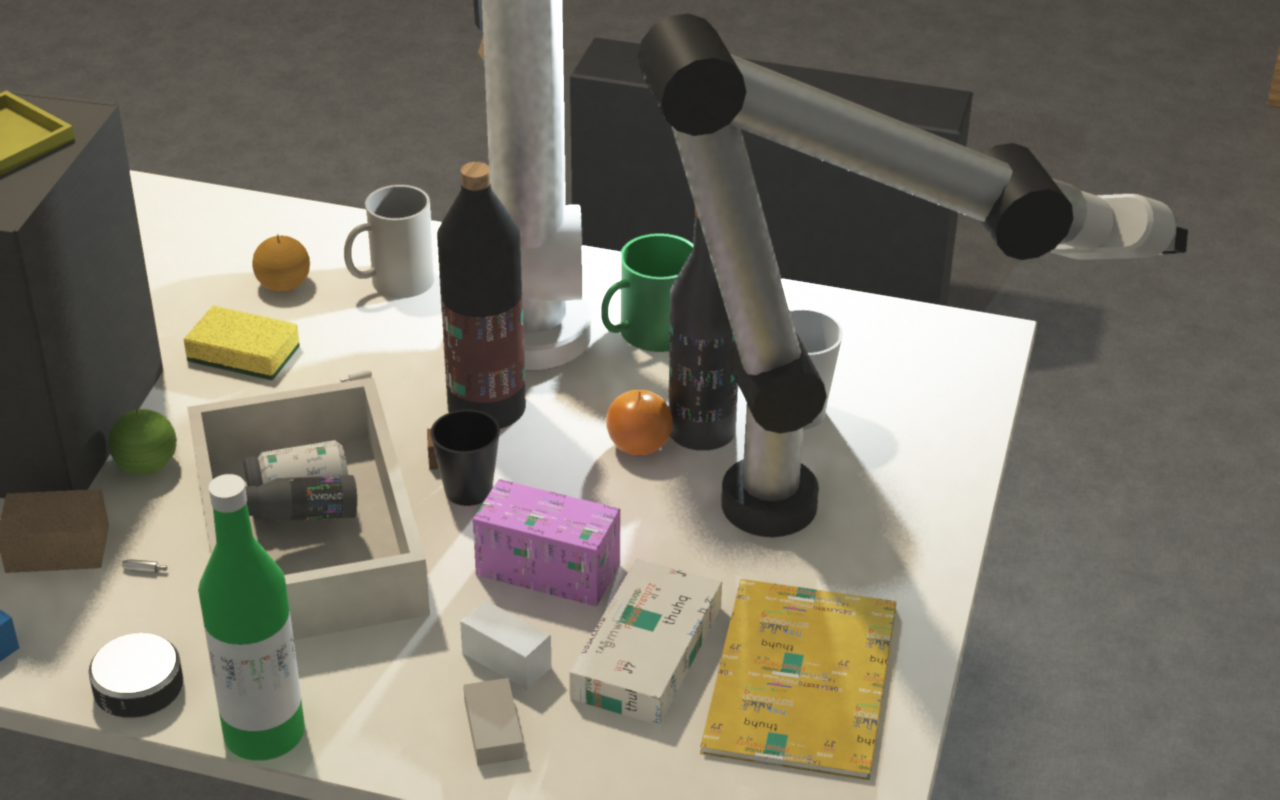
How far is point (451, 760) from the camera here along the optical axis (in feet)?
6.255

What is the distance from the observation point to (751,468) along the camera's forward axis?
2128mm

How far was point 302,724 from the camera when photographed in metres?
1.923

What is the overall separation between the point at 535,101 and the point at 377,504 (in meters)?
0.458

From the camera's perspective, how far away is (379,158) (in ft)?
14.030

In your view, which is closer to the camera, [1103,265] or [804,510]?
[804,510]

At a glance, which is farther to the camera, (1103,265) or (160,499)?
(1103,265)

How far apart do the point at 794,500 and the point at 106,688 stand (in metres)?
0.712

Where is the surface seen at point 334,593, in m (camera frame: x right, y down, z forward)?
(-0.296, 0.188, 2.005)

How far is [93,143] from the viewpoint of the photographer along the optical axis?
2103 millimetres

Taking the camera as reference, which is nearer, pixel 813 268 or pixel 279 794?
pixel 279 794

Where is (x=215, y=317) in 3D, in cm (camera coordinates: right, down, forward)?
(-49.1, -9.6, 239.2)

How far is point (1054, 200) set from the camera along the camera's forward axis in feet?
6.228

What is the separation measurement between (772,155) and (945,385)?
1205 millimetres

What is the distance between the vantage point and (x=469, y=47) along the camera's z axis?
4650 mm

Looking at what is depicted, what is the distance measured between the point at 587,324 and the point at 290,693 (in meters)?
0.671

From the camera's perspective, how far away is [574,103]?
11.595 feet

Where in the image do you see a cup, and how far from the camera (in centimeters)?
(466, 454), 212.8 centimeters
